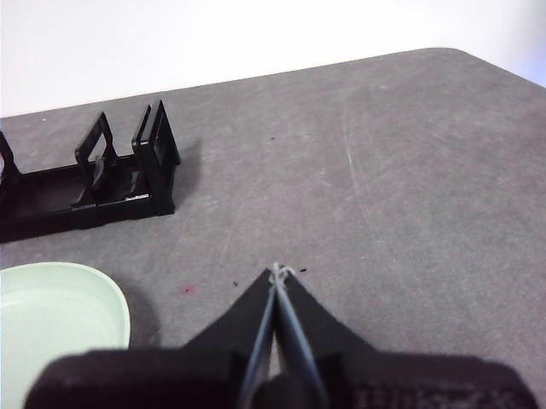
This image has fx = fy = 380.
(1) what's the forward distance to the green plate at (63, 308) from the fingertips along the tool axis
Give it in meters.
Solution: Close to 0.130 meters.
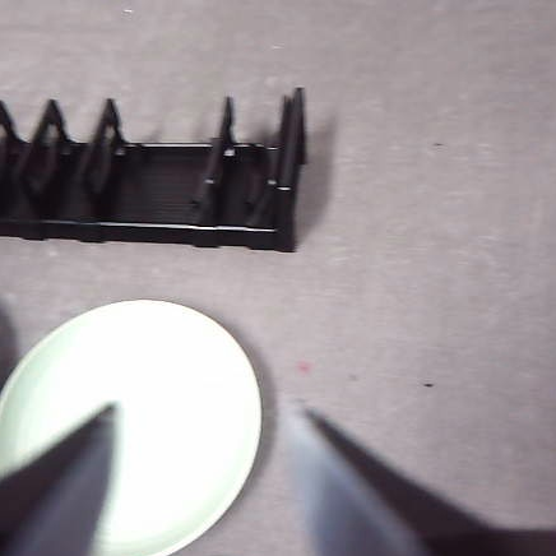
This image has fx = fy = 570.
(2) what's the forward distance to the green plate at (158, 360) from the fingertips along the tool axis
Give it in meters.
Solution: Close to 0.303 meters.
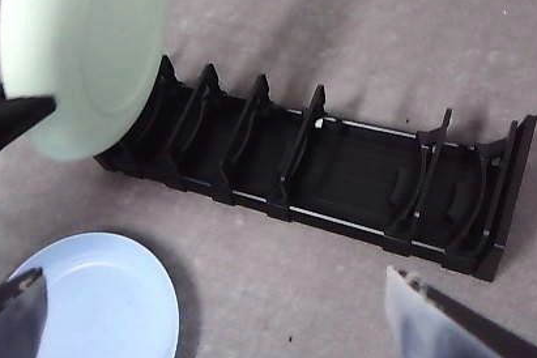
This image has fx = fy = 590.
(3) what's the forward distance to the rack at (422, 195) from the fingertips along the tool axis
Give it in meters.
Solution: Close to 0.324 meters.
